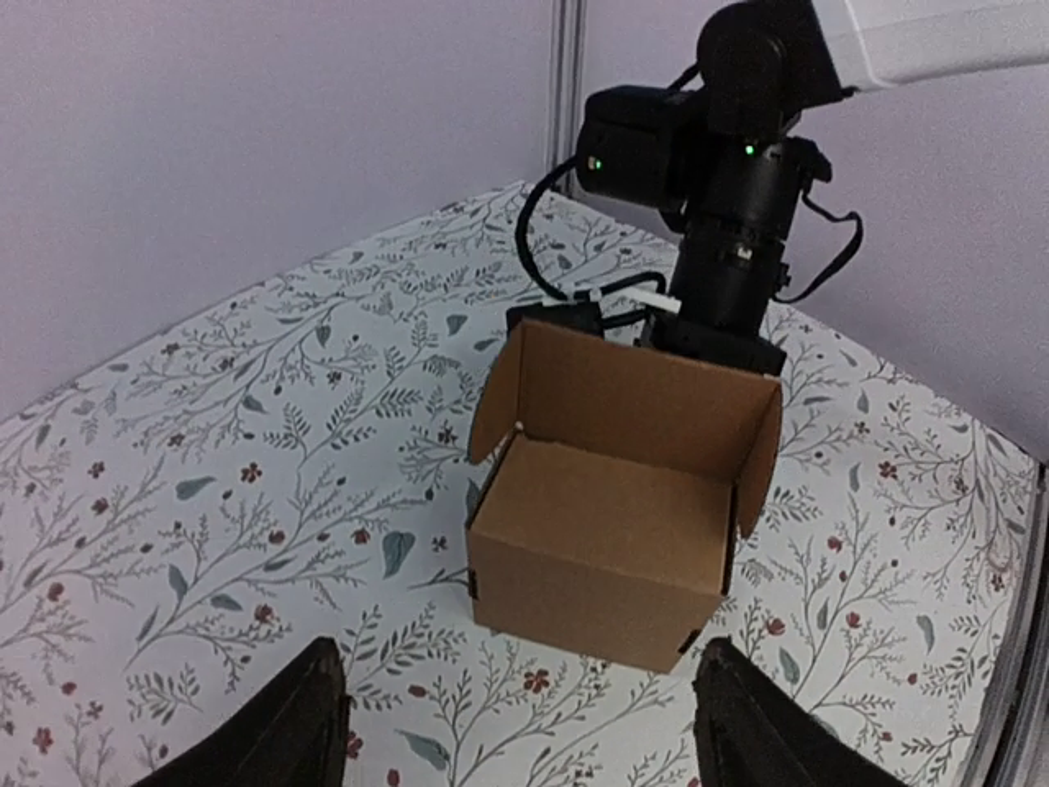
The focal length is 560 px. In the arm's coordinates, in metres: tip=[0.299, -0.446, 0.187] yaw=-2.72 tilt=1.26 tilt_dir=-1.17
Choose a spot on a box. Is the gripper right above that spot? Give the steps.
Box: pixel (635, 454)
Where the gripper would land: (502, 785)
Error right in the picture ≈ 0.056 m
Error up in the picture ≈ 0.127 m
Picture right, in the arm's axes = (cos(yaw), sin(yaw)) = (cos(-2.72), sin(-2.72)) = (-0.912, -0.409)
Picture up, in the arm's axes = (-sin(yaw), cos(yaw)) = (0.409, -0.912)
Move = error right * picture right + error up * picture up = 0.056 * (-0.912, -0.409) + 0.127 * (0.409, -0.912) = (0.001, -0.139) m
New position = tip + move = (0.299, -0.446) + (0.001, -0.139) = (0.300, -0.585) m
Length of the move = sqrt(0.001^2 + (-0.139)^2) = 0.139 m
Lined up (within 0.02 m)? 0.139 >= 0.02, so no
